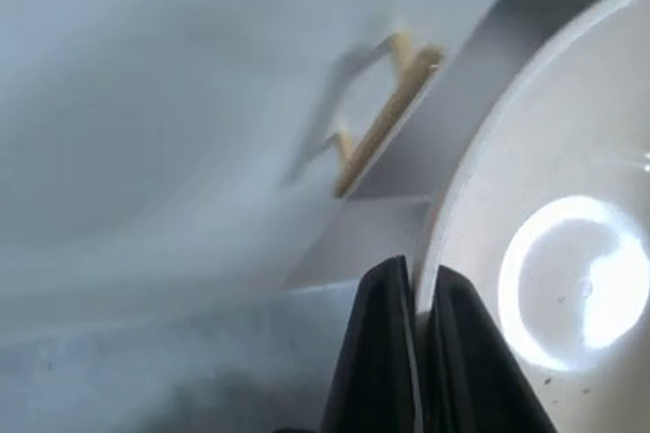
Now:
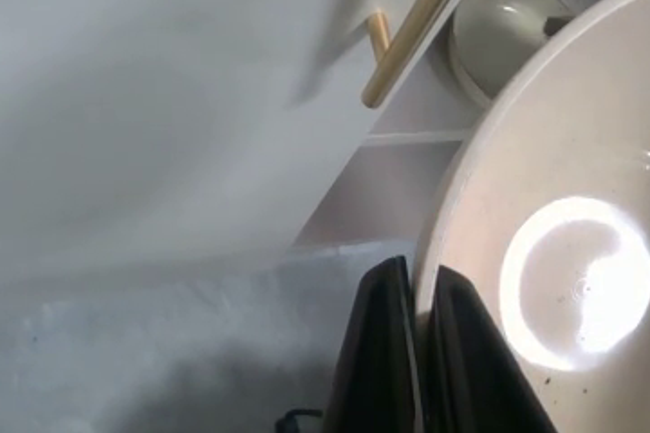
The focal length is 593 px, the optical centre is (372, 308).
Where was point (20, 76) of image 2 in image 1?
[65, 178]
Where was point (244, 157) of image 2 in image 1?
[237, 222]
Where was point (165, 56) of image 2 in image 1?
[175, 161]
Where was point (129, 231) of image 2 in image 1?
[138, 278]
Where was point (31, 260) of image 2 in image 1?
[54, 301]
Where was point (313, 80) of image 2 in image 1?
[292, 170]
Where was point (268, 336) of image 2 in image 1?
[260, 364]
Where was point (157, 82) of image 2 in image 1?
[169, 176]
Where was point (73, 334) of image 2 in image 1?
[83, 362]
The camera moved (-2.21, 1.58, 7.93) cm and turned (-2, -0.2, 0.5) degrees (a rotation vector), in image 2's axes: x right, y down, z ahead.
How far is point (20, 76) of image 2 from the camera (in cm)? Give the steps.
Match in image 1: (65, 178)
Lens distortion: small
Without the rotation = (65, 178) rotated by (2, 0.2, -0.5) degrees = (64, 159)
Shift in y = 159 - 76 = 83 px
Pixels from centre = 159 - 308 = -149 px
Depth = (focal length * move down - pixels from centre * move ahead) / shift = (593 * 1.58 - (-149) * 7.93) / 83 = (936.94 - (-1181.57)) / 83 = 2118.51 / 83 = 25.5 cm
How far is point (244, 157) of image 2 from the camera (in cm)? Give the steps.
Match in image 1: (237, 222)
Lens distortion: small
Without the rotation = (237, 222) rotated by (2, 0.2, -0.5) degrees = (238, 202)
Shift in y = 202 - 157 = 45 px
Pixels from centre = 202 - 308 = -106 px
Depth = (focal length * move down - pixels from centre * move ahead) / shift = (593 * 1.58 - (-106) * 7.93) / 45 = (936.94 - (-840.58)) / 45 = 1777.52 / 45 = 39.5 cm
